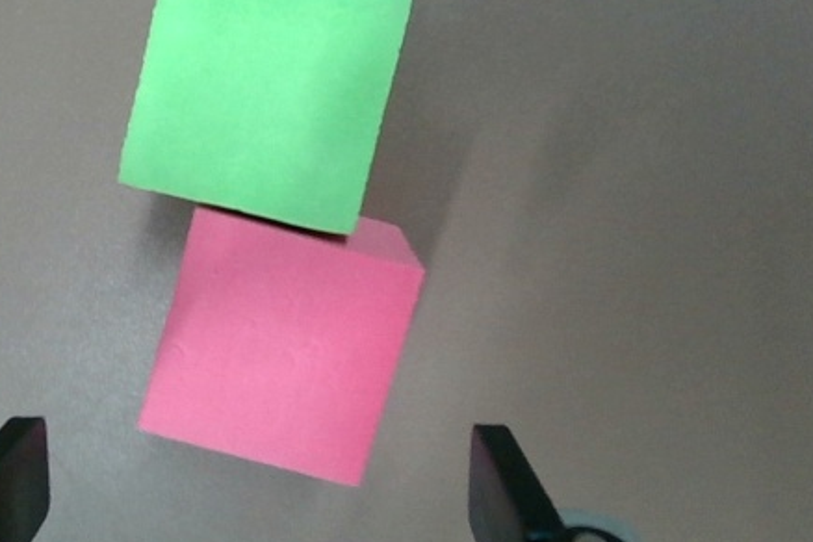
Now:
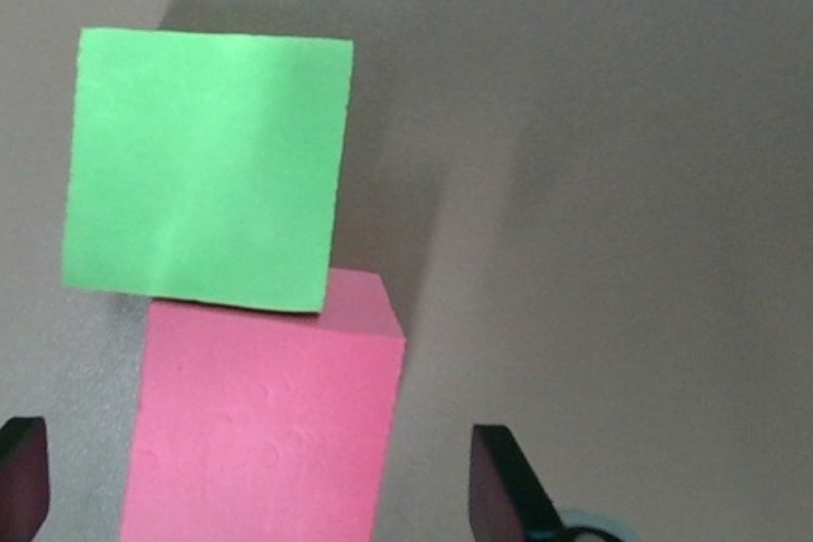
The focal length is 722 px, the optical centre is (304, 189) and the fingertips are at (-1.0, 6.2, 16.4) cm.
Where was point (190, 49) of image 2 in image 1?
out of view
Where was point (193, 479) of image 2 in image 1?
[213, 376]
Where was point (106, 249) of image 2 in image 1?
[163, 153]
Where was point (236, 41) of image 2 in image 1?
out of view
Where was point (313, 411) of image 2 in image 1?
[331, 325]
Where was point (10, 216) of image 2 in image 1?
[62, 127]
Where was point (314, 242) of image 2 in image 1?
[353, 169]
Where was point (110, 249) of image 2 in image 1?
[166, 154]
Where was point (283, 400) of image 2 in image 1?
[305, 312]
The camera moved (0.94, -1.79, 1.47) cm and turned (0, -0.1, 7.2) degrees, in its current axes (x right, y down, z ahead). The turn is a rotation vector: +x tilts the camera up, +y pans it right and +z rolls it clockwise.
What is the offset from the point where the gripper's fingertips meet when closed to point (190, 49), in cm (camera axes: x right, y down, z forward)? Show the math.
Same point in image 1: out of view, so can't triangulate
Depth by eye ≈ 15.6 cm
Right of the camera = (x - centre x) * depth / focal length = (190 - 304) * 15.6 / 722 = -2.5 cm
Down from the camera = (y - centre y) * depth / focal length = (49 - 189) * 15.6 / 722 = -3.0 cm
From the fingertips = (right, down, depth) - fingertips = (-2.5, -3.0, 15.6) - (-1.0, 6.2, 16.4) = (-1.5, -9.2, -0.8) cm
Between the fingers? no
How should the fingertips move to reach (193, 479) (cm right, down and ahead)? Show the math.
Same point in image 1: (213, 376)
Lens distortion: small
With the camera's turn undone = (213, 376) rotated by (0, 0.1, -7.2) degrees = (238, 386)
Shift in y = 386 - 479 = -93 px
Pixels from centre = 386 - 189 = 197 px
Depth = (focal length * move down - pixels from centre * move ahead) / shift = (722 * (-1.79) - 197 * 1.47) / (-93) = (-1292.38 - 289.59) / (-93) = -1581.97 / (-93) = 17.0 cm
Right of the camera = (x - centre x) * depth / focal length = (193 - 304) * 17.0 / 722 = -2.6 cm
Down from the camera = (y - centre y) * depth / focal length = (479 - 189) * 17.0 / 722 = 6.8 cm
From the fingertips = (right, down, depth) - fingertips = (-2.6, 6.8, 17.0) - (-1.0, 6.2, 16.4) = (-1.6, 0.6, 0.6) cm
Between the fingers? maybe
